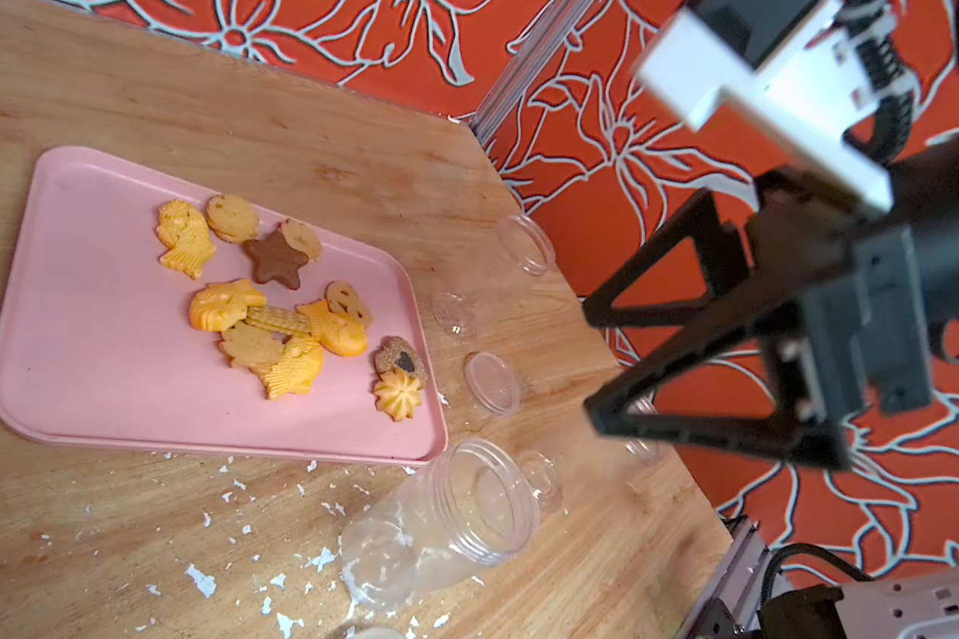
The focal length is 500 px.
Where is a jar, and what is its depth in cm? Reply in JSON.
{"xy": [455, 520], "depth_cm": 25.5}
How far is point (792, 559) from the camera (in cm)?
69.4
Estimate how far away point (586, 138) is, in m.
0.799
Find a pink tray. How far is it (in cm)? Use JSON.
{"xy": [106, 373], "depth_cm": 30.6}
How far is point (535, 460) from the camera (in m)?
0.506
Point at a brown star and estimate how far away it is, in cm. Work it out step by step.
Pixel: (276, 258)
Edge pixels: (269, 235), (287, 287)
Size in pixels = sqrt((287 - 269)^2 + (287 - 235)^2) = 55 px
Physical size ≈ 4.6 cm
Distance = focal length * physical size / size in pixels = 500 * 4.6 / 55 = 41.8 cm
